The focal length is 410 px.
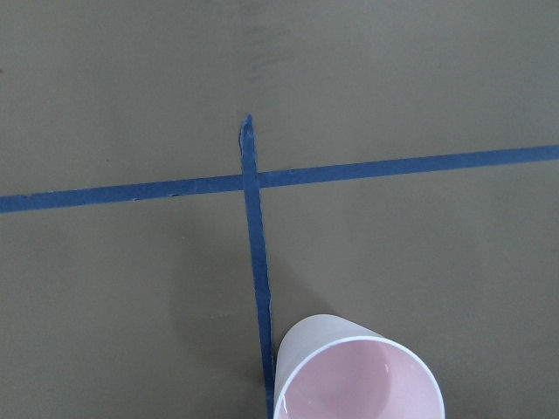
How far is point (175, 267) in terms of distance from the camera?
9.82 inches

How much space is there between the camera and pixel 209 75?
0.25 m

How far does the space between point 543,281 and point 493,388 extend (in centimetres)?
7.9

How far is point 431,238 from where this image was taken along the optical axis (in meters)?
0.27

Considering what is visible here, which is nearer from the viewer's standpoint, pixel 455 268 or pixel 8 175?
pixel 8 175

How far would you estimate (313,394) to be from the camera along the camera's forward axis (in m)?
0.26

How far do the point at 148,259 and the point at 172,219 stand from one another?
0.03 metres

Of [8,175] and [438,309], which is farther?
[438,309]

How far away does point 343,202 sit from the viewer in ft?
0.86

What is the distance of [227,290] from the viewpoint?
9.93 inches

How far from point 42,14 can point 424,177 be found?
258 mm

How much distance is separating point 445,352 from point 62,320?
0.789 ft

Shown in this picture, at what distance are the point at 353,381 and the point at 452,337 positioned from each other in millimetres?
72

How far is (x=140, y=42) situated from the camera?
0.25 m

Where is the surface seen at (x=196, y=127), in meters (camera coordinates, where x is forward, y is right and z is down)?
(0.252, -0.052, -0.052)

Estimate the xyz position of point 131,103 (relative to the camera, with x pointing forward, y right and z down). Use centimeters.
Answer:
(24.9, -9.1, -6.6)

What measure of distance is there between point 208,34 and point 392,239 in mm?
175

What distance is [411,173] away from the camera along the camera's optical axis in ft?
0.87

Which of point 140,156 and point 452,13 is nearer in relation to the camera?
point 140,156

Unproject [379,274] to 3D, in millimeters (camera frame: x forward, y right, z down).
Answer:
(262, 64, 40)

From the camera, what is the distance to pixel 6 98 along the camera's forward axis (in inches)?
9.50
